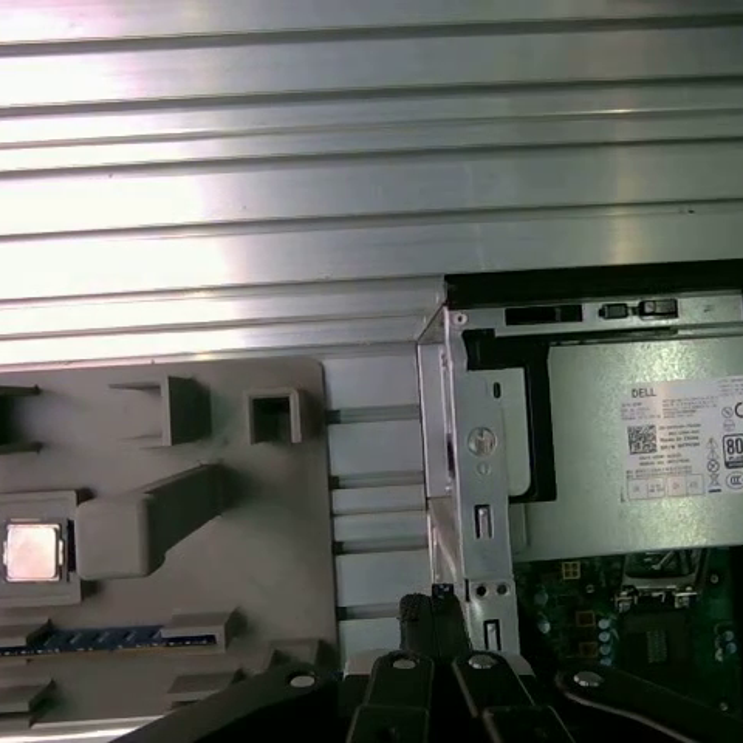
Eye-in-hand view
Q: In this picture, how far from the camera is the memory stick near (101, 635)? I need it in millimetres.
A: 351 millimetres
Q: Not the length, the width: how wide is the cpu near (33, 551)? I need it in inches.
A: 1.3 inches
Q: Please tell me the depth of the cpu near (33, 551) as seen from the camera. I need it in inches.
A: 13.7 inches
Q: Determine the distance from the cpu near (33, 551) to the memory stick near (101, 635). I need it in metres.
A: 0.062 metres
